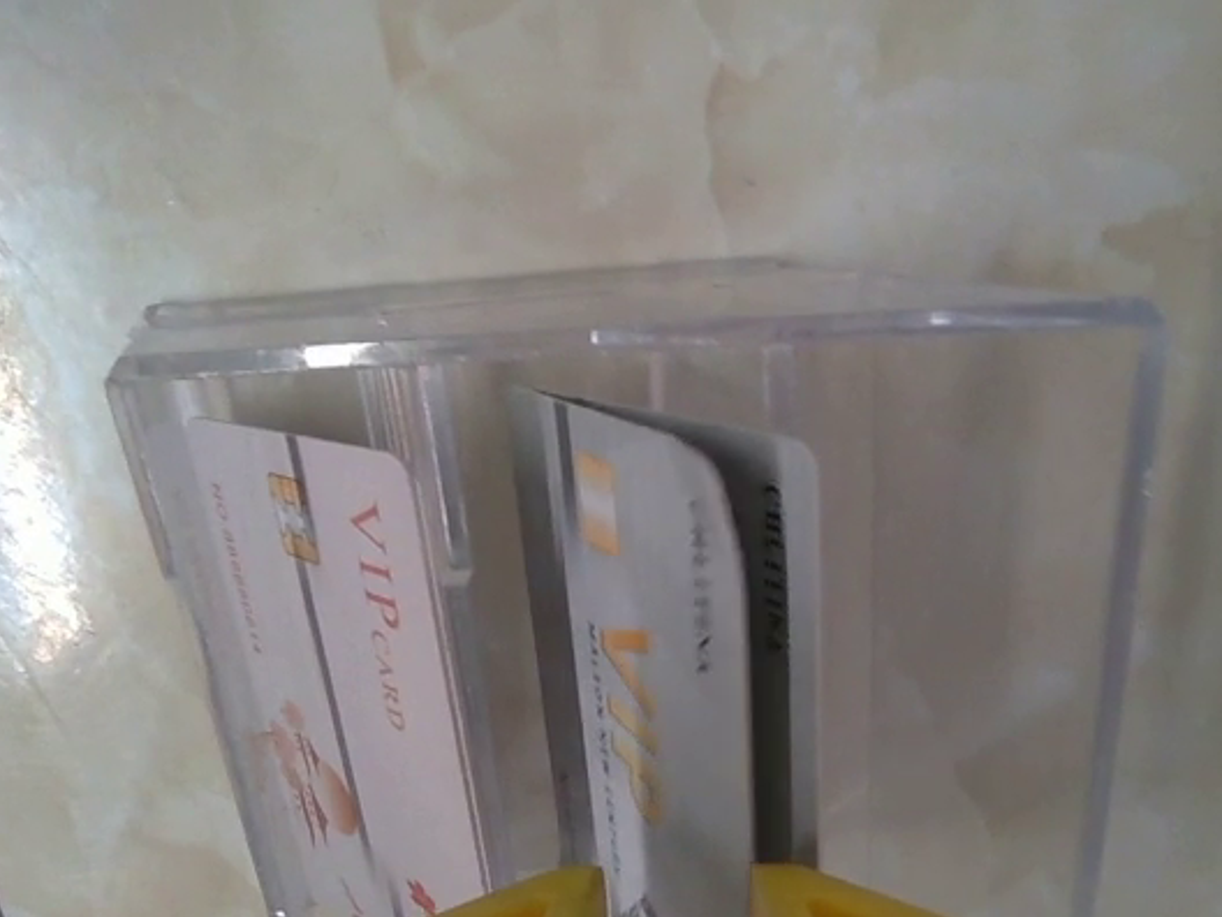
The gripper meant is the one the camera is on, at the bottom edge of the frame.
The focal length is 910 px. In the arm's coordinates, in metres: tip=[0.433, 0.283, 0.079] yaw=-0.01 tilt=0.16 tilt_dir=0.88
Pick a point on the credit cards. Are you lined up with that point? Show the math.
Credit cards: pixel (667, 672)
Going straight down, the gripper lands at: (673, 858)
Error right in the image ≈ 0.001 m
Error up in the image ≈ 0.021 m
Image right, in the arm's axes = (cos(yaw), sin(yaw)) = (cos(-0.01), sin(-0.01)) = (1.000, -0.010)
Image up, in the arm's axes = (-sin(yaw), cos(yaw)) = (0.010, 1.000)
Move = error right × image right + error up × image up = 0.001 × (1.000, -0.010) + 0.021 × (0.010, 1.000) = (0.001, 0.021) m
Goal = tip + move = (0.433, 0.283) + (0.001, 0.021) = (0.434, 0.304) m
Distance to move = √(0.001² + 0.021²) = 0.021 m
Lined up (within 0.02 m)? 0.021 ≥ 0.02, so no
